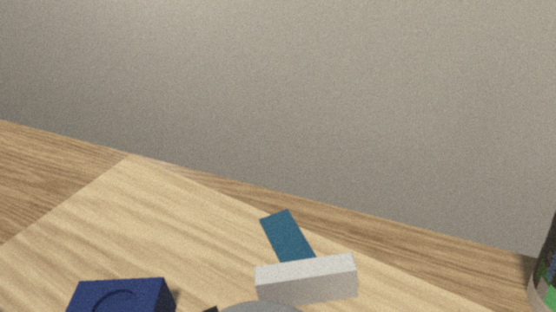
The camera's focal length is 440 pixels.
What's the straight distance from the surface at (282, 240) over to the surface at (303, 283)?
About 0.056m
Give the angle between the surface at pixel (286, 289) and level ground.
About 90 degrees
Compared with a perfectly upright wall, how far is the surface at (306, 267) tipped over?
About 90 degrees
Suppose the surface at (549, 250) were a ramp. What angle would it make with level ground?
About 90 degrees
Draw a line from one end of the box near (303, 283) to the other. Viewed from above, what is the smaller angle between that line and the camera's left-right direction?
About 5 degrees
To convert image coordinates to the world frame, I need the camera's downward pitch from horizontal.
About 37 degrees
